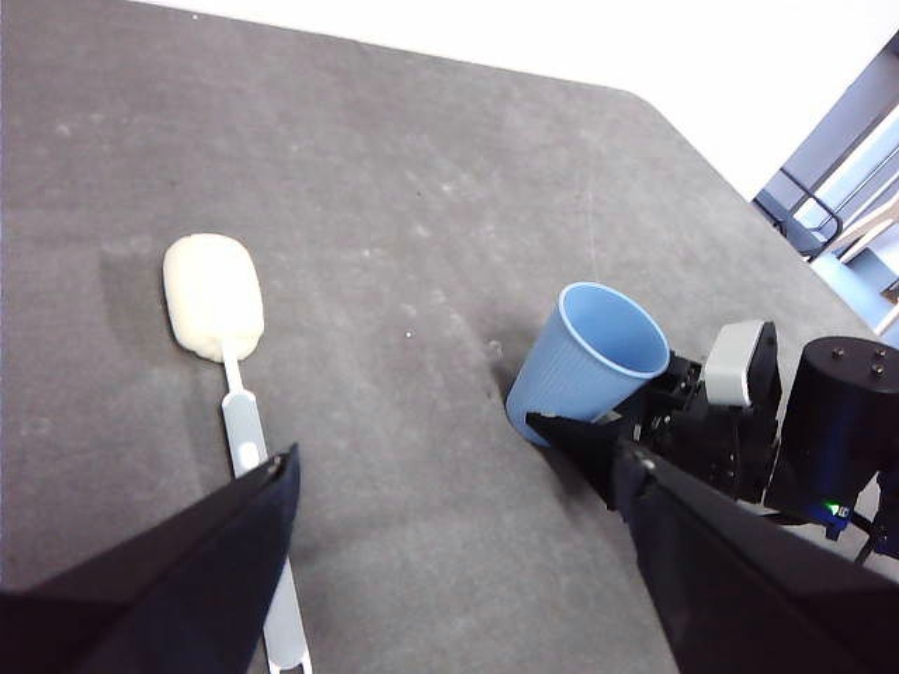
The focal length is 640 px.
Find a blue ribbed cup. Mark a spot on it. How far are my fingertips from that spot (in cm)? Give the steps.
Where the fingertips would meet: at (459, 466), depth ≈ 13.3 cm
Blue ribbed cup: at (559, 379), depth ≈ 41.5 cm
Ahead = object depth - fingertip depth = 41.5 - 13.3 = 28.2 cm
Right of the fingertips ≈ 6.5 cm
Down from the fingertips ≈ 0.0 cm
Total distance = sqrt(ahead^2 + right^2 + down^2) = sqrt(28.2^2 + 6.5^2 + 0.0^2) = 28.9 cm
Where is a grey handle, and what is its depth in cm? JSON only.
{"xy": [285, 638], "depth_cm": 31.4}
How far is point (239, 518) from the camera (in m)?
0.102
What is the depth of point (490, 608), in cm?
36.9
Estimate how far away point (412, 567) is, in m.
0.365
